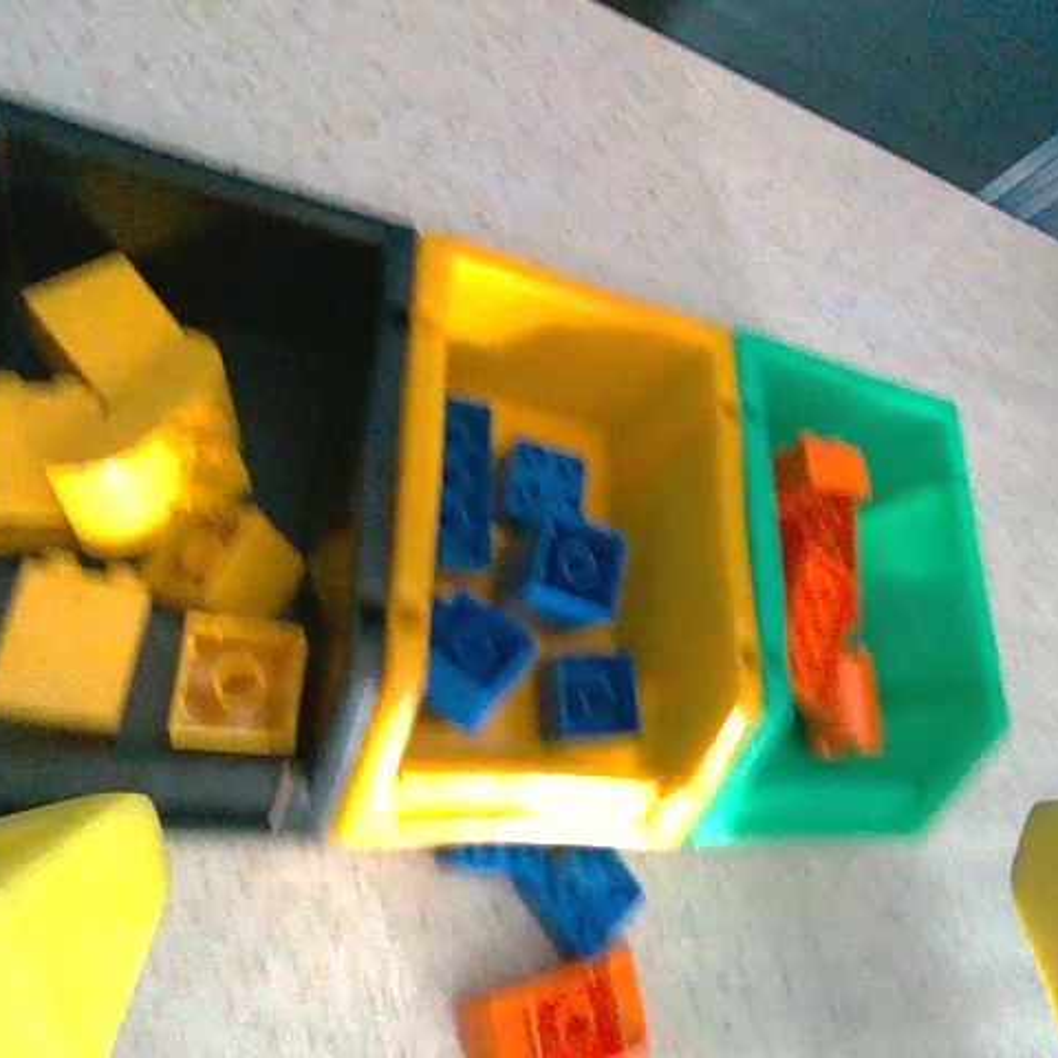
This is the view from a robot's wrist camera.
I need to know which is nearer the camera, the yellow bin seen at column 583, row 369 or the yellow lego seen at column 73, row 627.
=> The yellow lego, I think.
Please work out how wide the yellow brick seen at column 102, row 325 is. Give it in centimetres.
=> Close to 3.7 cm.
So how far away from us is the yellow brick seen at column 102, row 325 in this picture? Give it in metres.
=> The yellow brick seen at column 102, row 325 sits about 0.254 m away.
